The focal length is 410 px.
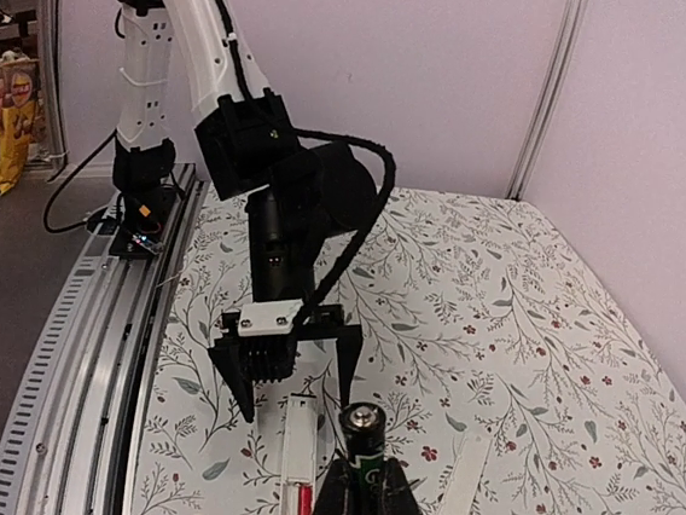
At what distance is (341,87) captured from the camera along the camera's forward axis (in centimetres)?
74.6

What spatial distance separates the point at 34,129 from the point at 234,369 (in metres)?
0.73

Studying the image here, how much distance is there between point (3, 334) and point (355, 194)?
1.488ft

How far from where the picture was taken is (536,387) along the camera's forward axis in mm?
446

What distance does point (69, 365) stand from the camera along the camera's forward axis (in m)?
0.37

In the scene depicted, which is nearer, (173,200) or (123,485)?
(123,485)

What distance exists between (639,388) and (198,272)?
0.64m

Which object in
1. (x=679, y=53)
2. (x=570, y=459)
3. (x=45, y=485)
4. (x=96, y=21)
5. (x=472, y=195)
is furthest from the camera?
(x=472, y=195)

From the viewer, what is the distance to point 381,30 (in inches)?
27.01

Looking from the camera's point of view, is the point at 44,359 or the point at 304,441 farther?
the point at 44,359

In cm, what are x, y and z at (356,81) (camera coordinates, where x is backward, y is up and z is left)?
(-74.2, 33.7, -2.5)

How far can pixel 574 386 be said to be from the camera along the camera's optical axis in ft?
1.48

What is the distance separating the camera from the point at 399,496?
7.2cm

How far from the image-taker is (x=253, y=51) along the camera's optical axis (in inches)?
26.61

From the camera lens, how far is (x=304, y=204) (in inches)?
11.87

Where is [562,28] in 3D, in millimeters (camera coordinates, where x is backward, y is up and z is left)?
(-700, 492, -462)

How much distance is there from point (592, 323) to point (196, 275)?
1.941 ft
